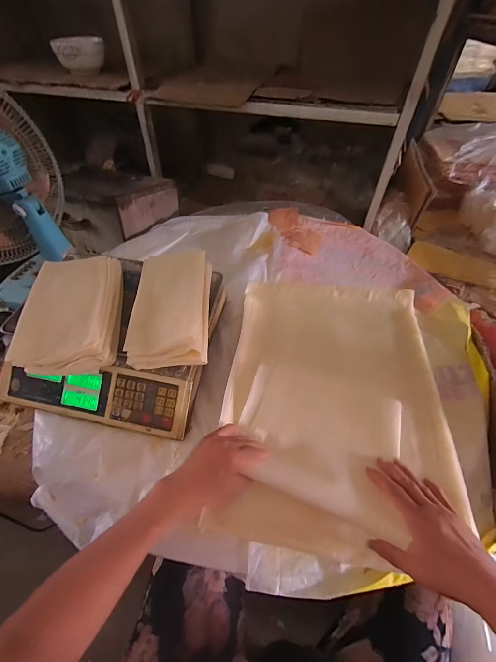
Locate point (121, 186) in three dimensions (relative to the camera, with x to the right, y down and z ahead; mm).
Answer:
(-407, -463, 919)

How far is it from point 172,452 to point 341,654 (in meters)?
0.37

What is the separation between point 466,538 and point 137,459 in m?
0.43

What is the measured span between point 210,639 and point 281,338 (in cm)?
46.8

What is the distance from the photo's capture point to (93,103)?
122.2 cm

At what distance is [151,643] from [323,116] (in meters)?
1.07

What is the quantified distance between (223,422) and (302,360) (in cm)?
18.1

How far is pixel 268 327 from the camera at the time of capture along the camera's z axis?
0.60 metres

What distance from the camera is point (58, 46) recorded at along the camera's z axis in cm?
85.3

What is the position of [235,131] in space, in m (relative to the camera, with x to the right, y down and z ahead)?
(-0.054, -0.818, 1.200)

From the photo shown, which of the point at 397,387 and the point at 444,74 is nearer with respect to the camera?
the point at 397,387

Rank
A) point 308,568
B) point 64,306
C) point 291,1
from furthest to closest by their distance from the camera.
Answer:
point 291,1 > point 64,306 > point 308,568

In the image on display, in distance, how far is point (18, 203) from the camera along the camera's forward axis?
0.63 meters

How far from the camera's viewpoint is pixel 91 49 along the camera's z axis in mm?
906

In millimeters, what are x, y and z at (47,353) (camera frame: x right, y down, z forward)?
(-277, 31, 393)

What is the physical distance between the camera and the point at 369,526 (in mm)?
379

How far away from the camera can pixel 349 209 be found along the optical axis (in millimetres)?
1151

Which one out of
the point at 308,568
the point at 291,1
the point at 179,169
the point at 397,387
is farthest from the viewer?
the point at 179,169

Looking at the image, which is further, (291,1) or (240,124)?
(240,124)

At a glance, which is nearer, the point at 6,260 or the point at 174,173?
the point at 6,260

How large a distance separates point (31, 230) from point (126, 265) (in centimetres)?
28.2

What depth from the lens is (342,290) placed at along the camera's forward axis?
663 mm

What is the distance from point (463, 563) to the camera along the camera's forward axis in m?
0.31
